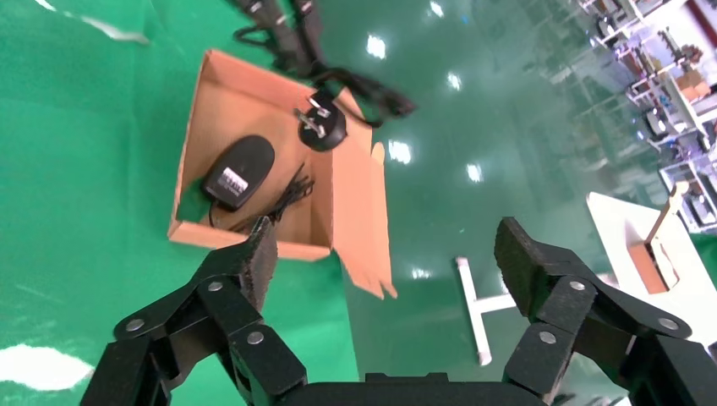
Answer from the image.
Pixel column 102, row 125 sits 401 mm from the camera.
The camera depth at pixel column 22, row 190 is 338 mm.
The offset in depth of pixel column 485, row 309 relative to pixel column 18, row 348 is 420 mm.
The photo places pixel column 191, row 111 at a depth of 452 mm.
